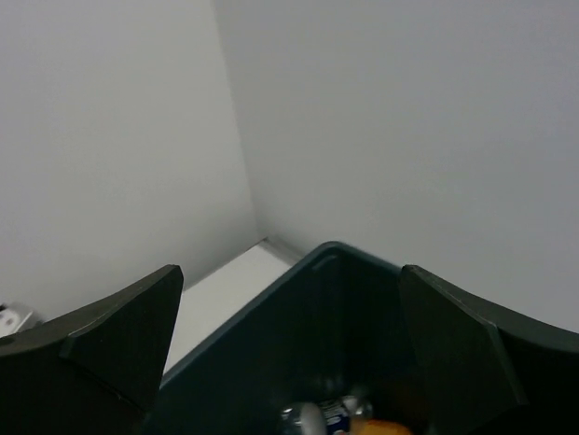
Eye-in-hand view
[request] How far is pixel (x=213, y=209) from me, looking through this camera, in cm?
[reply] 101.0 cm
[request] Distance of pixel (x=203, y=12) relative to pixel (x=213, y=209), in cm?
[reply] 47.4 cm
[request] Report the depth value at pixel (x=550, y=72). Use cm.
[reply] 40.2 cm
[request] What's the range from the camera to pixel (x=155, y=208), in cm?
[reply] 89.1 cm
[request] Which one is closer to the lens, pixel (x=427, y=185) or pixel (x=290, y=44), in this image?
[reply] Pixel (x=427, y=185)
